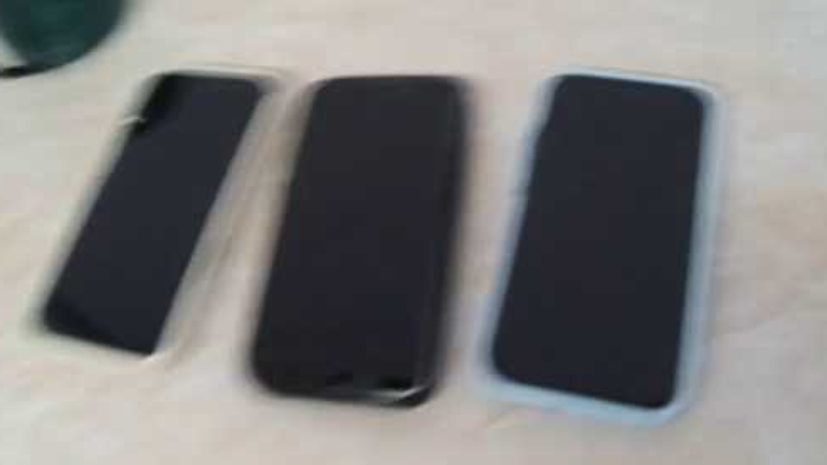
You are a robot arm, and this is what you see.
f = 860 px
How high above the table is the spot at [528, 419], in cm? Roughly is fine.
The spot at [528, 419] is 0 cm above the table.
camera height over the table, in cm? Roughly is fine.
The lens's height over the table is 29 cm.
